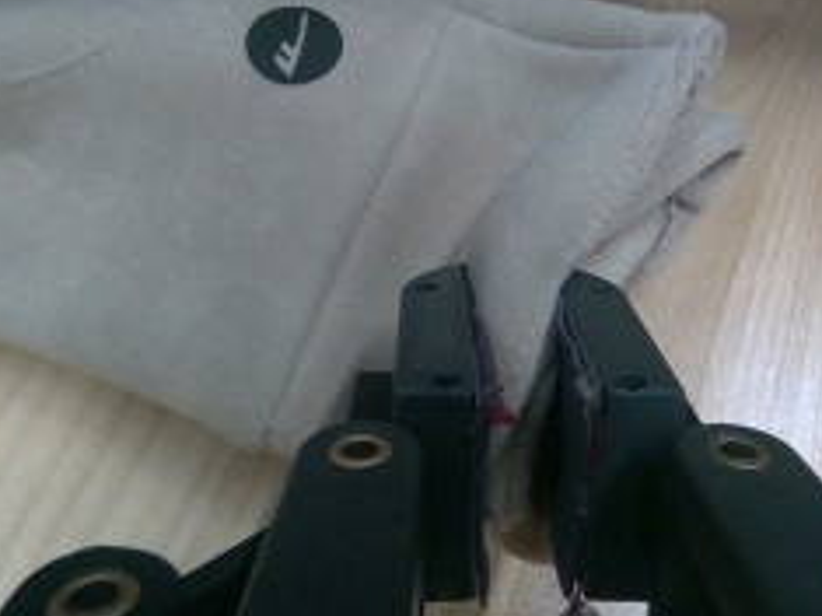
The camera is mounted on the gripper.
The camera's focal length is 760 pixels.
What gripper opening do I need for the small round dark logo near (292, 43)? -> Just about 1.7cm.
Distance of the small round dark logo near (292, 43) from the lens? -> Close to 13.7cm.
